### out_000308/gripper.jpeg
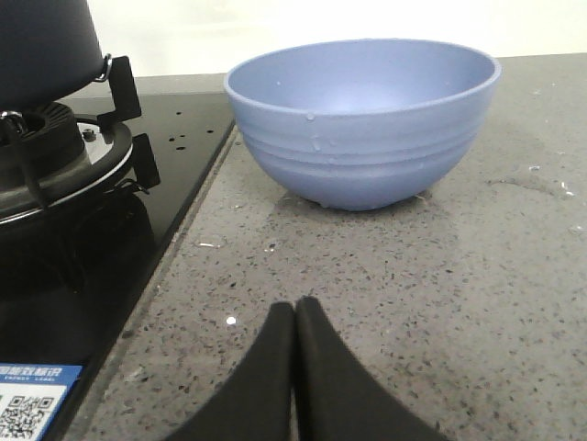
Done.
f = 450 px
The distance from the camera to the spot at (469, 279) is 8.0 inches.
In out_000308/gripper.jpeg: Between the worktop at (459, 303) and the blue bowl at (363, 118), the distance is 3.5 inches.
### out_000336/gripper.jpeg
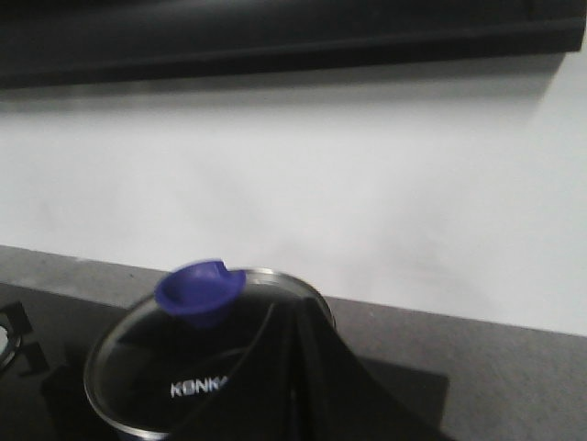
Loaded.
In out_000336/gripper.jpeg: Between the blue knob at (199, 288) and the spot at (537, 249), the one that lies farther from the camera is the spot at (537, 249).
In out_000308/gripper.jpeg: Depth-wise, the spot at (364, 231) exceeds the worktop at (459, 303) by 1.9 inches.
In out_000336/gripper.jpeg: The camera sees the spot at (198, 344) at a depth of 11.9 inches.
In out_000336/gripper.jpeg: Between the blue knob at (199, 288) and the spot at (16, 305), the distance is 19.9 inches.
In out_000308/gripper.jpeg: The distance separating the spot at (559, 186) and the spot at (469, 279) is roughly 4.2 inches.
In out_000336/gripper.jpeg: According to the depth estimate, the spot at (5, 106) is 25.2 inches from the camera.
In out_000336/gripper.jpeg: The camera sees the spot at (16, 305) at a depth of 26.4 inches.
